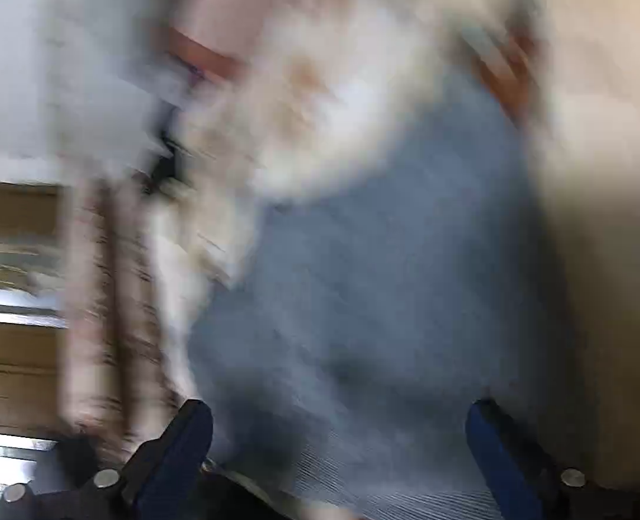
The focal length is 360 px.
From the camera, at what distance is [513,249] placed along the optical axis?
119 millimetres

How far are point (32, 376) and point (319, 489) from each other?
1.242 metres

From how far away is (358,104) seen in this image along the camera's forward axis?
0.778ft

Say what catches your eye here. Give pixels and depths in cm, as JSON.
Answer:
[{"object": "jeans", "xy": [377, 299], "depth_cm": 18.0}]

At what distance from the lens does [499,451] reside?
0.259 feet

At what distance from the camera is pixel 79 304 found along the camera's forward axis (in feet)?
1.956

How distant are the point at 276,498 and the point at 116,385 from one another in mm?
424

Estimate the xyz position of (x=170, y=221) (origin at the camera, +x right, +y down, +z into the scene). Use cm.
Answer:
(-31.2, -8.6, 71.5)

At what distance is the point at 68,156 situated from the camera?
3.746 ft

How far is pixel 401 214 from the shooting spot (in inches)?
6.89

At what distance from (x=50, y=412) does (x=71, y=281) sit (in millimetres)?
633

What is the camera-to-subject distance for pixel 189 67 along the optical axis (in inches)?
26.28

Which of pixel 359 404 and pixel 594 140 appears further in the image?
pixel 359 404

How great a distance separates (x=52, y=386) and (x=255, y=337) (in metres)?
1.123

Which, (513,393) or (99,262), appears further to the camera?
(99,262)

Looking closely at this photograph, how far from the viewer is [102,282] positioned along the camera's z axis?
63.0 centimetres

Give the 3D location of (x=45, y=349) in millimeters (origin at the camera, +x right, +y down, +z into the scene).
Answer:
(-965, 277, 971)

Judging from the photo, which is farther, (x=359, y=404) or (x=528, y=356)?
(x=359, y=404)
